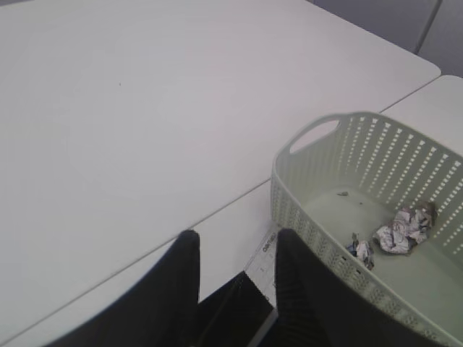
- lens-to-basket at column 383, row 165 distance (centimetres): 36.2
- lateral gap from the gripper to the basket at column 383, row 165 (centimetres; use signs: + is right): 15.0
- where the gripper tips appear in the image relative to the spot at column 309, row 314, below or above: above
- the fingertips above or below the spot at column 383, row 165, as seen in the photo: below
